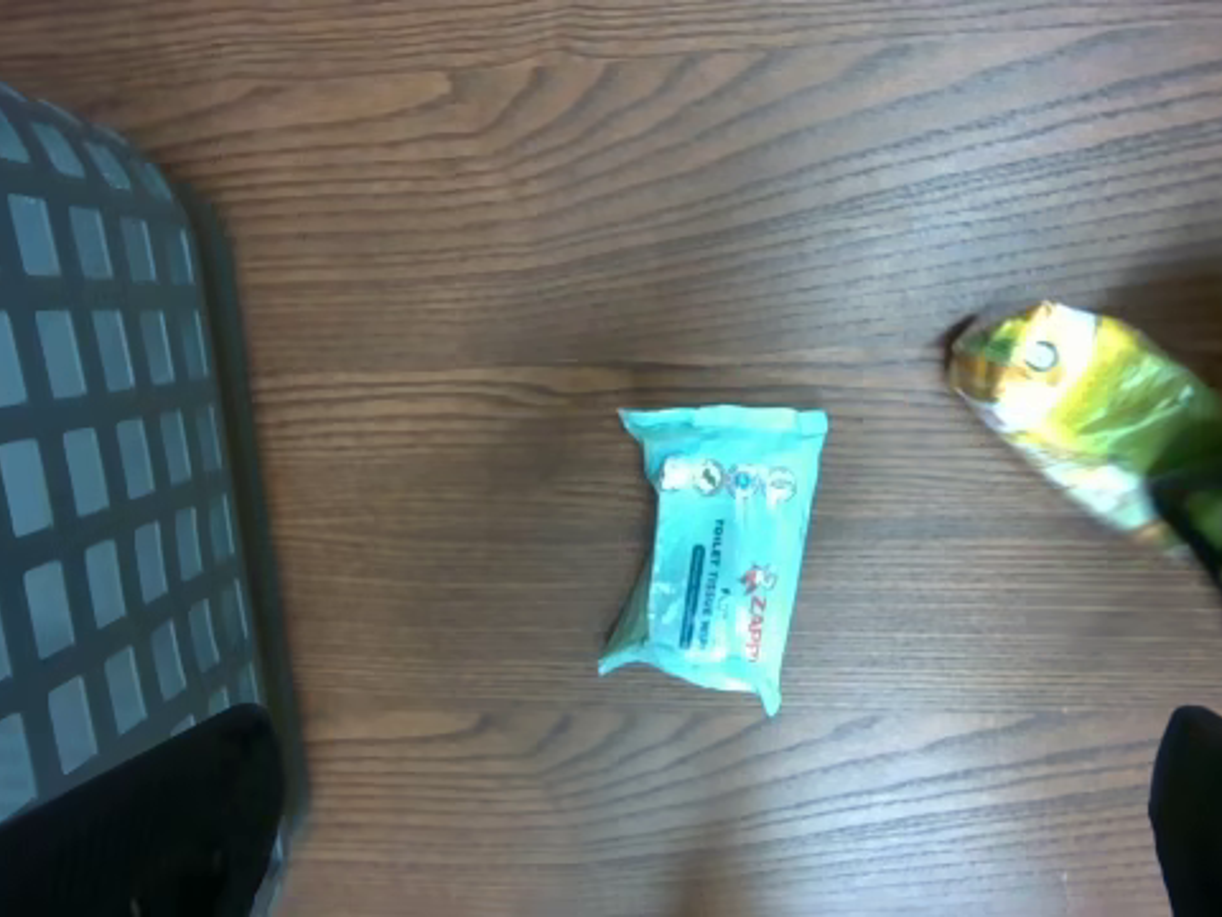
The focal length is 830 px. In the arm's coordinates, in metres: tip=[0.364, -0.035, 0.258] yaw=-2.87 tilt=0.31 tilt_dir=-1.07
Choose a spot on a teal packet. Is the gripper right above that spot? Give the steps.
Teal packet: pixel (731, 457)
Spot straight below the gripper: (743, 449)
Gap right in the picture ≈ -0.005 m
Gap up in the picture ≈ -0.003 m
Picture right, in the arm's axes = (cos(yaw), sin(yaw)) = (cos(-2.87), sin(-2.87)) = (-0.963, -0.268)
Picture up, in the arm's axes = (-sin(yaw), cos(yaw)) = (0.268, -0.963)
Move = gap right * picture right + gap up * picture up = -0.005 * (-0.963, -0.268) + (-0.003) * (0.268, -0.963) = (0.004, 0.004) m
Target = tip + move = (0.364, -0.035) + (0.004, 0.004) = (0.368, -0.031) m
Length of the move = sqrt(0.004^2 + 0.004^2) = 0.006 m
Lined up (within 0.02 m)? 0.006 < 0.02, so yes
